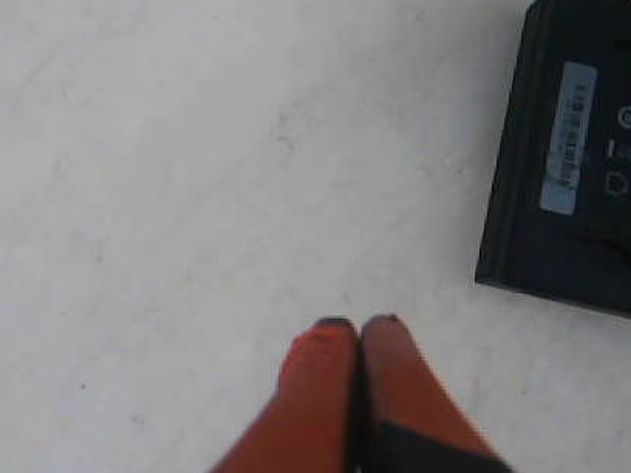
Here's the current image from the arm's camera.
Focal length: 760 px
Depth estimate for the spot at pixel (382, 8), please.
The depth is 0.213 m.
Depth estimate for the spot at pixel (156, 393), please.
The depth is 0.204 m.
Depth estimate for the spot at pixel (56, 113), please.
The depth is 0.205 m.
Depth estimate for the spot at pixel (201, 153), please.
The depth is 0.207 m.
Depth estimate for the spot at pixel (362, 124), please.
The depth is 0.211 m.
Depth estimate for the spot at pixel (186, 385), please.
The depth is 0.204 m.
